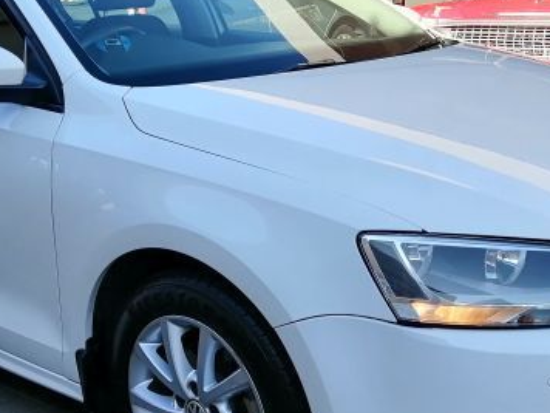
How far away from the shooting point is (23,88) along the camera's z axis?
274 centimetres

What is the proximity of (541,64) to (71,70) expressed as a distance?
1.60m

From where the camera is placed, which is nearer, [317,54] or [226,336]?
[226,336]

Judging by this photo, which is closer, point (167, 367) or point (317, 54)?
point (167, 367)

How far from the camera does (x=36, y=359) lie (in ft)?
9.58

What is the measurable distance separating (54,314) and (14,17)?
0.89 meters

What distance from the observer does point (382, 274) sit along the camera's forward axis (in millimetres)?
2058

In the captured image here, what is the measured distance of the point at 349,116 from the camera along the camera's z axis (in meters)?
2.44

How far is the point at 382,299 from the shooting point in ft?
6.72

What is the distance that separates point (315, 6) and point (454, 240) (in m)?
1.55

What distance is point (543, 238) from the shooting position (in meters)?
2.05

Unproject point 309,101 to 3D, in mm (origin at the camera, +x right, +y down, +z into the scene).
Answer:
(91, -274, 2549)

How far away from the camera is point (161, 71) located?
108 inches

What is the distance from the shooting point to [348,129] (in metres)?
2.36

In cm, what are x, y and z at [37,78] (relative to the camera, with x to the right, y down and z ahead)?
(-67, -36, 277)

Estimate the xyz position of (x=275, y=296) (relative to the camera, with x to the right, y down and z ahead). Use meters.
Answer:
(0.00, 0.20, 2.17)

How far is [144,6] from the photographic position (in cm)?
303

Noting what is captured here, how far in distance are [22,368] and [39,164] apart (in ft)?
2.24

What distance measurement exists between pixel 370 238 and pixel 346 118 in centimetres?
46

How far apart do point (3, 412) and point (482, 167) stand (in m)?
2.02
